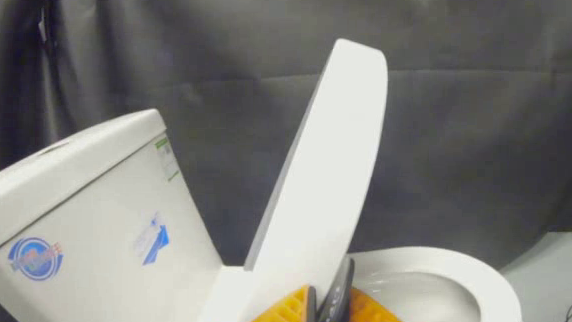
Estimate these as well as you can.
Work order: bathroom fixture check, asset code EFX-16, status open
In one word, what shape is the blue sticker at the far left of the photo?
Round

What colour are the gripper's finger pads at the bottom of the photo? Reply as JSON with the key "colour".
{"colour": "orange"}

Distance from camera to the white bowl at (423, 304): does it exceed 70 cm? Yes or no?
no

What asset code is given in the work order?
EFX-16

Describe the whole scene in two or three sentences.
A white toilet stands in front of a dark sheet, with its tank on the left and its bowl on the right. The lid is partly raised, and a gripper reaches in from the bottom of the photo beside it. There are a few stickers on the tank.

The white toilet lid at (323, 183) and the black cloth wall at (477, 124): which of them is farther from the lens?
Looks like the black cloth wall.

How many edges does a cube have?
12 edges

